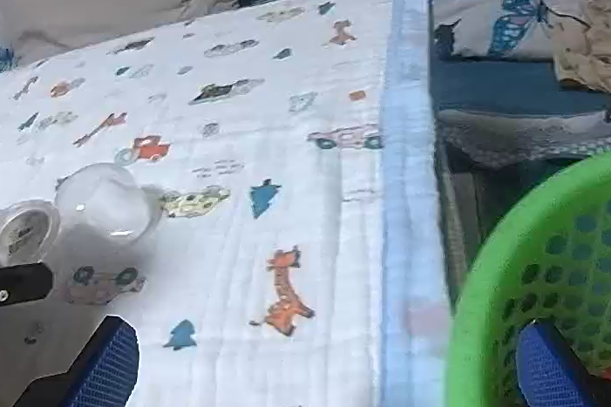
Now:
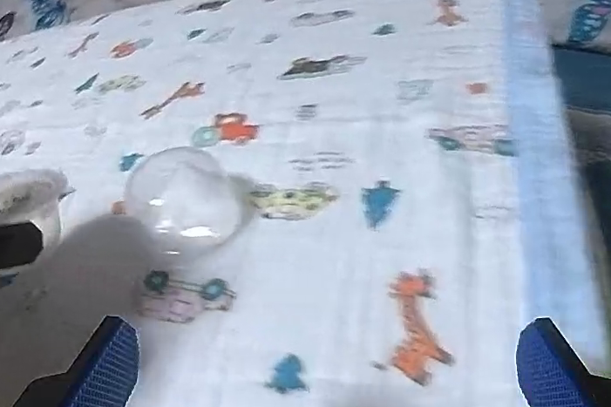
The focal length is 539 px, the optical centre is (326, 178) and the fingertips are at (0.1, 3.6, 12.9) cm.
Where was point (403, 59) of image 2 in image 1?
[297, 77]
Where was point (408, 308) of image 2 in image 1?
[281, 277]
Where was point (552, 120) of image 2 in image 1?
[421, 116]
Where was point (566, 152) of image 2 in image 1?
[431, 142]
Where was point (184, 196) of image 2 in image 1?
[104, 204]
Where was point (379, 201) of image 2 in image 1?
[264, 196]
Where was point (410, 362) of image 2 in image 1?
[281, 318]
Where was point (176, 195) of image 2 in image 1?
[97, 204]
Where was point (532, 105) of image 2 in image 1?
[405, 105]
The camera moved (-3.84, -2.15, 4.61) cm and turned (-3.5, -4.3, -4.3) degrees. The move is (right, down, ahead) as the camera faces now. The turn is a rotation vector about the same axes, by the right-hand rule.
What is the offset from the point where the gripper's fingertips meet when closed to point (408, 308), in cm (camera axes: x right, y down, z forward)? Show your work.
In image 1: (281, 277)
Lens distortion: small
Corrected for the turn = (281, 277) rotated by (3.5, 4.3, 4.3) degrees = (316, 241)
Disparity in x = 316 − 408 = -92 px
Pixels from centre = 316 − 326 = -10 px
Depth = (focal length × move right − pixels from centre × move ahead) ÷ disparity = (539 × (-3.84) − (-10) × 4.61) ÷ (-92) = (-2069.76 − (-46.1)) ÷ (-92) = -2023.66 ÷ (-92) = 22.0 cm
Right of the camera ≈ 3.4 cm
Down from the camera ≈ 5.5 cm
From the fingertips = (right, down, depth) − fingertips = (3.4, 5.5, 22.0) − (0.1, 3.6, 12.9) = (3.3, 1.9, 9.1) cm
Would the fingertips close on that exact spot? no
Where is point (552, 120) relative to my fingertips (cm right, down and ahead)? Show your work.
In image 1: (421, 116)
Lens distortion: too large to triangulate
Depth ≈ 28.1 cm
Right of the camera ≈ 12.6 cm
Down from the camera ≈ -3.2 cm
From the fingertips = (right, down, depth) − fingertips = (12.6, -3.2, 28.1) − (0.1, 3.6, 12.9) = (12.5, -6.8, 15.2) cm
Would the fingertips close on that exact spot? no
